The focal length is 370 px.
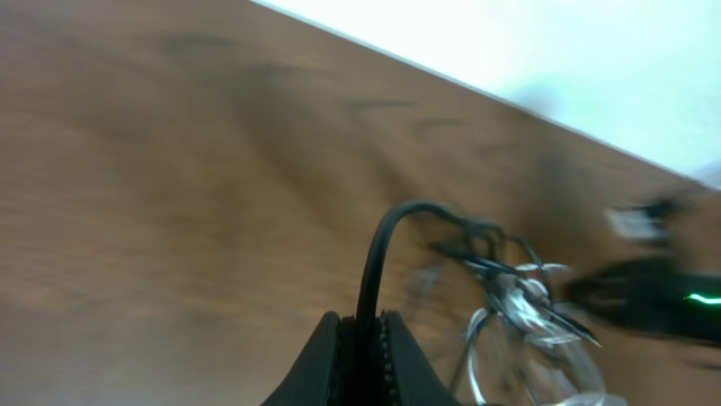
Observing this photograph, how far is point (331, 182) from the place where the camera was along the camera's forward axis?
0.403m

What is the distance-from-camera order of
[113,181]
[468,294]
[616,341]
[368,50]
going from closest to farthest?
[113,181] < [468,294] < [368,50] < [616,341]

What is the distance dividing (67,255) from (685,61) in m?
0.721

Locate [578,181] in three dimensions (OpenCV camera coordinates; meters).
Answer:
(0.367, -0.039, 0.621)

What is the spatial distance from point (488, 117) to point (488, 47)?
11.8cm

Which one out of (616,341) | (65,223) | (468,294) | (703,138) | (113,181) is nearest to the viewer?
(65,223)

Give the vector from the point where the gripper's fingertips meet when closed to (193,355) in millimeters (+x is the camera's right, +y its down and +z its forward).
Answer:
(-137, 90, 200)

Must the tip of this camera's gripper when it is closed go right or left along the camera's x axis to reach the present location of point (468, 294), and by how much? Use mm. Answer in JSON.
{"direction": "right", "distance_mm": 122}

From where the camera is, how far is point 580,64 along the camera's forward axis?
49.0 centimetres

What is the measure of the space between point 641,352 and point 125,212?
27.95 inches

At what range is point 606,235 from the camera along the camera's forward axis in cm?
60.9

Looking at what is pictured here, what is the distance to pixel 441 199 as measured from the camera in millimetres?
467

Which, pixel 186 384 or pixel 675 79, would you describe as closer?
pixel 186 384

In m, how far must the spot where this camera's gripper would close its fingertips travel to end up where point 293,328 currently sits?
0.264

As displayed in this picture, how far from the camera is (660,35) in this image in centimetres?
44.1

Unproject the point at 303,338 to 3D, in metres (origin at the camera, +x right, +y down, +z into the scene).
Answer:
(-0.055, 0.125, 0.339)

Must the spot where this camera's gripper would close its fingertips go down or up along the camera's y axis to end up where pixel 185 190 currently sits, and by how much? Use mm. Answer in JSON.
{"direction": "up", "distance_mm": 46}

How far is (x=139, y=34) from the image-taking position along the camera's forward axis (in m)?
0.355

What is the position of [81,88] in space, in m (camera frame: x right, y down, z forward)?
(-0.248, -0.101, 0.318)

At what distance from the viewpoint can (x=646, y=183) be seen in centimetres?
72.6

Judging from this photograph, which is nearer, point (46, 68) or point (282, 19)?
point (46, 68)

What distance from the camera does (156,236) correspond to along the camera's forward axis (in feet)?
1.016

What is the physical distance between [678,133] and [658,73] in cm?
19.9

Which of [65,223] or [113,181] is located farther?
[113,181]

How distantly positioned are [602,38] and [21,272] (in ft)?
2.063

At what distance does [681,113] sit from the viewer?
580mm

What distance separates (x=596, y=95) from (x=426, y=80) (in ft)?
0.862
